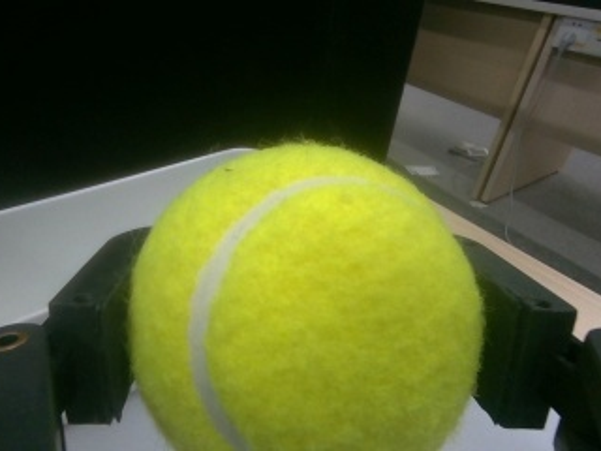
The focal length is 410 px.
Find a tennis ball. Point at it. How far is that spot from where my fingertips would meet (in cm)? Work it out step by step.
Where the fingertips would meet: pixel (282, 256), depth: about 11.2 cm
Tennis ball: pixel (305, 301), depth: about 6.0 cm
Forward = object depth - fingertip depth = 6.0 - 11.2 = -5.2 cm
Right of the fingertips: about -0.1 cm
Down from the fingertips: about 0.3 cm
Total distance = sqrt(forward^2 + right^2 + down^2) = sqrt((-5.2)^2 + (-0.1)^2 + 0.3^2) = 5.2 cm
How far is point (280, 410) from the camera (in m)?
0.059
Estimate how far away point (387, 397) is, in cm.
6.1
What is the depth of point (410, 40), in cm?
115.2
